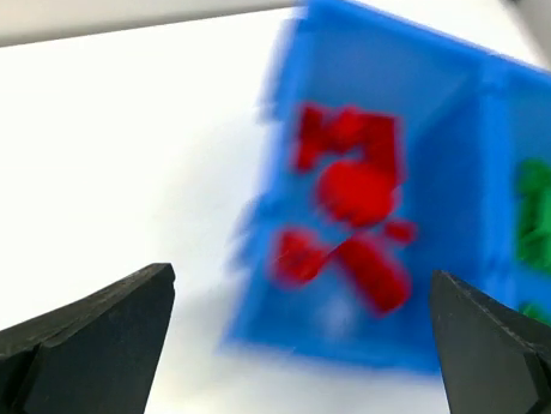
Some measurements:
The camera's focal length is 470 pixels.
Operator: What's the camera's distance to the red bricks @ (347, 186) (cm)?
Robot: Estimated at 36.6 centimetres.
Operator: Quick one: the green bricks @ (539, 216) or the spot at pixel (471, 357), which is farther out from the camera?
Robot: It would be the green bricks @ (539, 216).
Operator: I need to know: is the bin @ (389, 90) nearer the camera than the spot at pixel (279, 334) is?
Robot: No
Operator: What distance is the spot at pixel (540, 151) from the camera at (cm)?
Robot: I'd estimate 42.2 centimetres.
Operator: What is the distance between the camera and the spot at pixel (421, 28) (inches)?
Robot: It's roughly 13.3 inches from the lens.
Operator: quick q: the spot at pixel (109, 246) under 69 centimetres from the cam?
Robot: Yes
